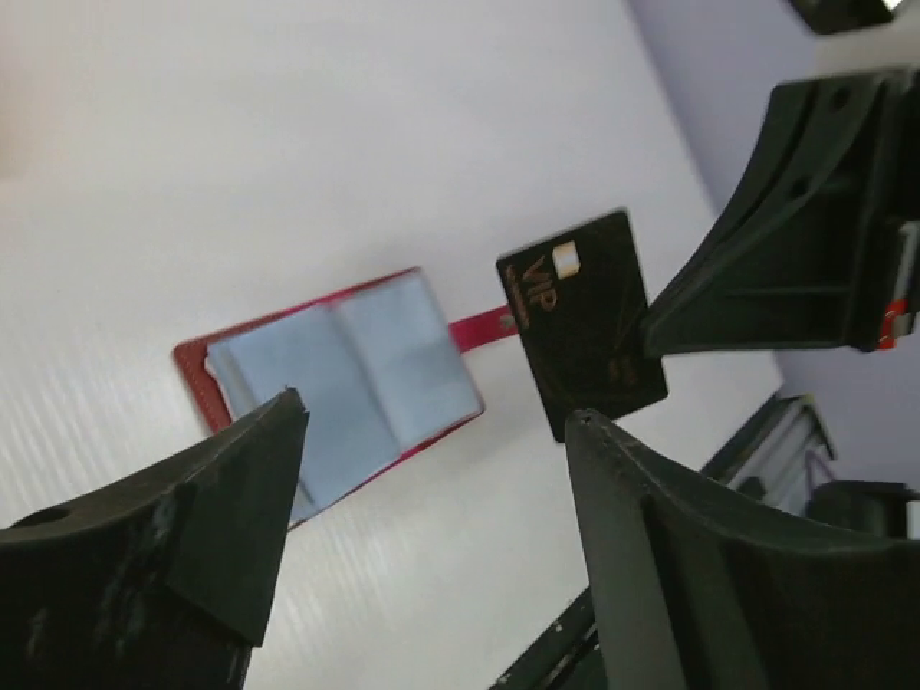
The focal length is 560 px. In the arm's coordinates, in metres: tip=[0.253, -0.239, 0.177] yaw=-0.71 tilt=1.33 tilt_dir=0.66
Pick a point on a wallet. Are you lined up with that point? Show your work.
Wallet: at (368, 352)
Going straight down, the gripper lands at: (241, 491)
Offset right in the image: about 0.056 m
Offset up in the image: about 0.081 m
Image right, in the arm's axes = (cos(yaw), sin(yaw)) = (cos(-0.71), sin(-0.71)) = (0.758, -0.652)
Image up, in the arm's axes = (-sin(yaw), cos(yaw)) = (0.652, 0.758)
Move = offset right * image right + offset up * image up = 0.056 * (0.758, -0.652) + 0.081 * (0.652, 0.758) = (0.095, 0.025) m
Goal = tip + move = (0.253, -0.239) + (0.095, 0.025) = (0.348, -0.214) m
Distance to move = sqrt(0.095^2 + 0.025^2) = 0.098 m
Lined up (within 0.02 m)? 0.098 >= 0.02, so no
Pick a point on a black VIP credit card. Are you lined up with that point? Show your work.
Black VIP credit card: at (572, 283)
Going straight down, the gripper lands at: (241, 491)
Offset right in the image: about 0.063 m
Offset up in the image: about 0.065 m
Image right, in the arm's axes = (cos(yaw), sin(yaw)) = (cos(-0.71), sin(-0.71)) = (0.758, -0.652)
Image up, in the arm's axes = (-sin(yaw), cos(yaw)) = (0.652, 0.758)
Move = offset right * image right + offset up * image up = 0.063 * (0.758, -0.652) + 0.065 * (0.652, 0.758) = (0.090, 0.008) m
Goal = tip + move = (0.253, -0.239) + (0.090, 0.008) = (0.343, -0.231) m
Distance to move = sqrt(0.090^2 + 0.008^2) = 0.090 m
Lined up (within 0.02 m)? 0.090 >= 0.02, so no
